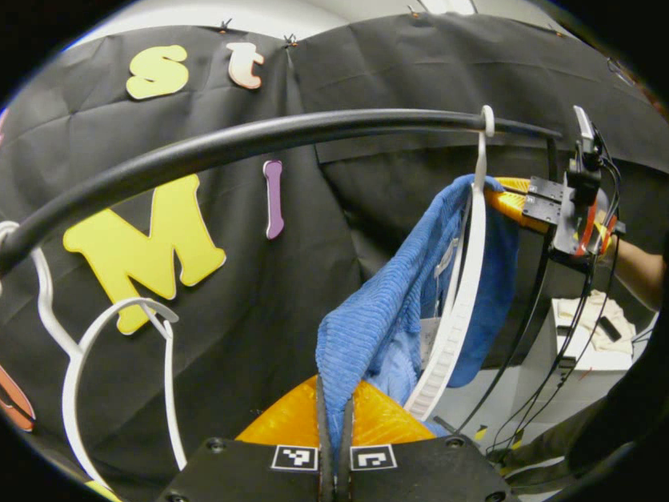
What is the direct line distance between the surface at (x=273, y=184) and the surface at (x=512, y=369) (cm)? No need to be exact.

My estimate is 130 cm.

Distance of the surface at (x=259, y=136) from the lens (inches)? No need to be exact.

It's about 3 in away.

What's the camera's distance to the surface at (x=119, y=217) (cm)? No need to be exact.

The depth is 37 cm.

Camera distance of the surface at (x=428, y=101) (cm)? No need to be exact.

64 cm from the camera.

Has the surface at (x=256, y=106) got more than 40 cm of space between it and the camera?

yes

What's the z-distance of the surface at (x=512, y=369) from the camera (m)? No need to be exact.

It's 0.83 m away.

